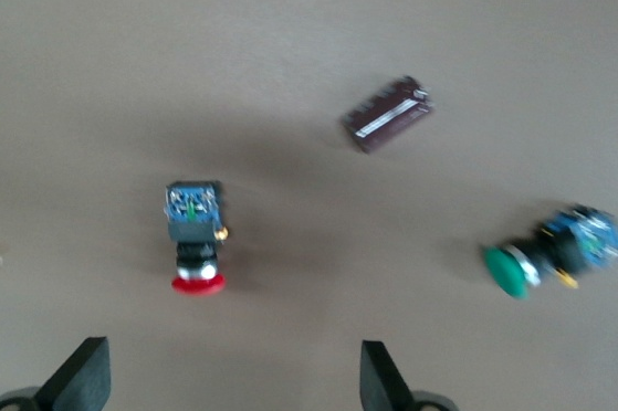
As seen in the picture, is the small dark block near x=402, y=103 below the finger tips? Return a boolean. False
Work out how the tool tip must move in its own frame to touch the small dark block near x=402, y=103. 9.9 centimeters right, then 10.4 centimeters up, then 12.2 centimeters forward
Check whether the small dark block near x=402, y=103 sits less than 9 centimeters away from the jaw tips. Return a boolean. False
